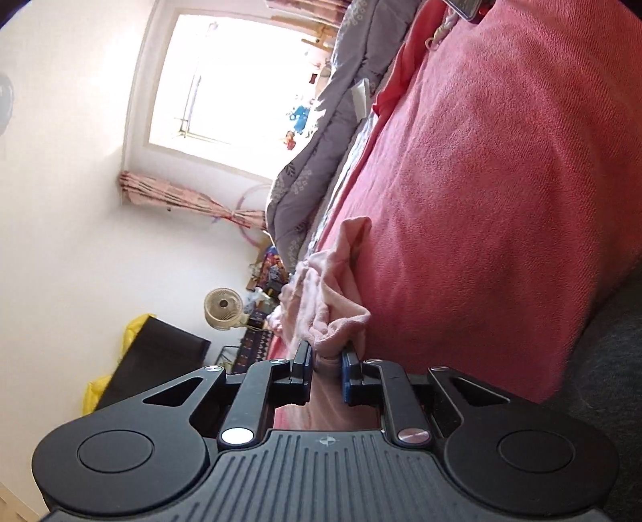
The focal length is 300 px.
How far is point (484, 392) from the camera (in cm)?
7.0
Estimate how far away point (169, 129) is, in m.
2.753
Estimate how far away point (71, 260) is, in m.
1.938
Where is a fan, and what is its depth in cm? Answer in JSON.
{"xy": [223, 308], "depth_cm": 177.7}
